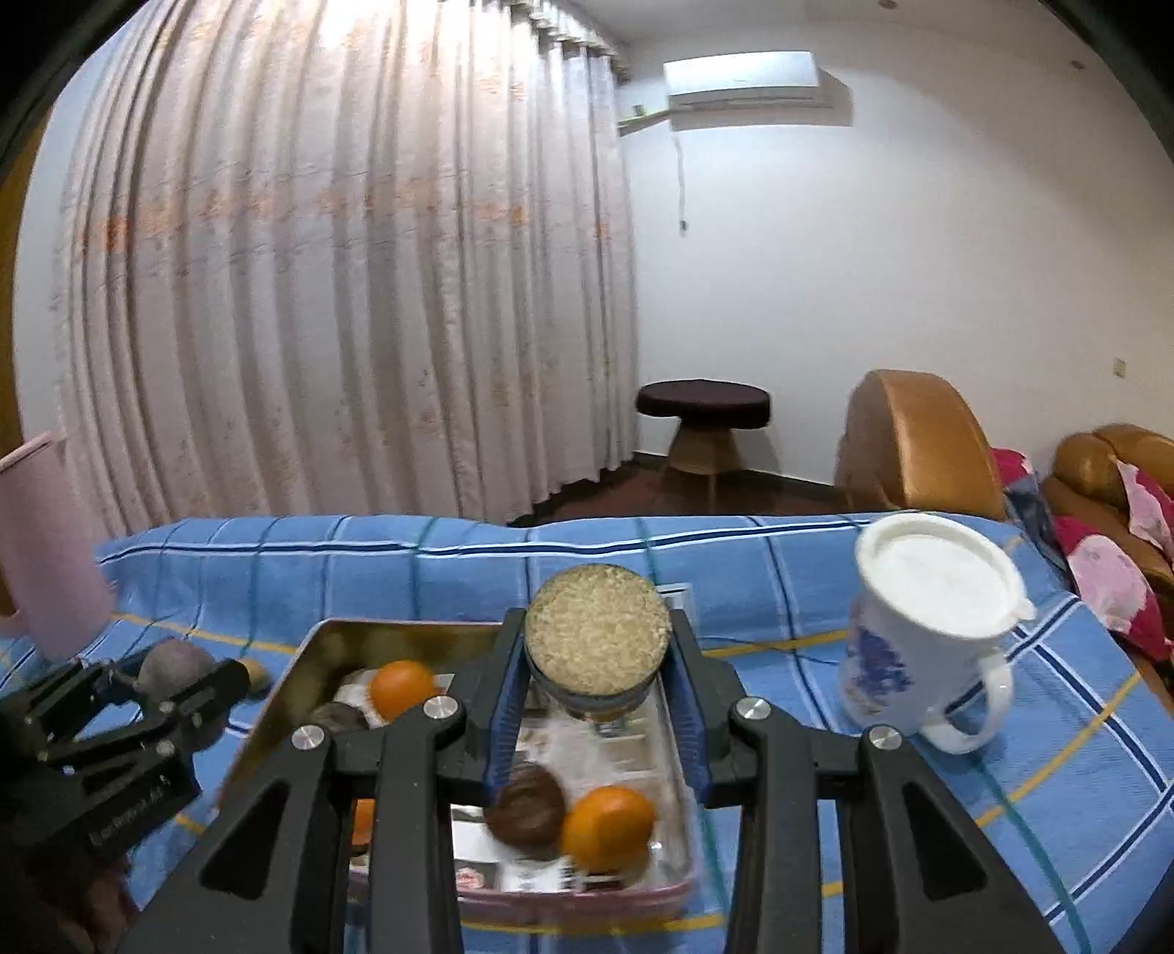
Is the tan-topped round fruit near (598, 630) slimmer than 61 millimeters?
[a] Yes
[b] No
a
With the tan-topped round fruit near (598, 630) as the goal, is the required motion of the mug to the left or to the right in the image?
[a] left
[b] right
a
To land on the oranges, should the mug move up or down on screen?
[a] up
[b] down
b
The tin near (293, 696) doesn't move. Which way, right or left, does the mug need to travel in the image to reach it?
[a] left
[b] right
a
